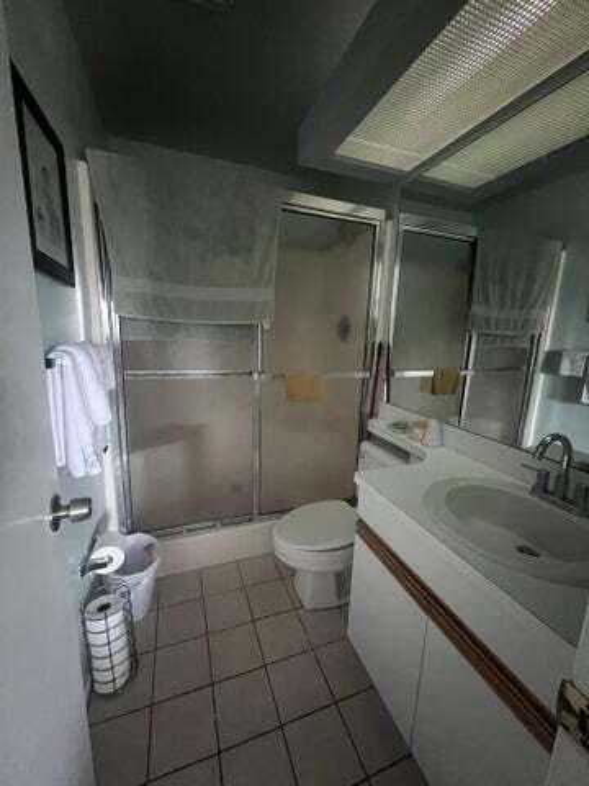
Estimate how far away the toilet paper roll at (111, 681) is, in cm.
119.7
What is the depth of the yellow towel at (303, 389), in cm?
190.4
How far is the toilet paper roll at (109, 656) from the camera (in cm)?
118.2
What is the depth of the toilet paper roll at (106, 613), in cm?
118.7
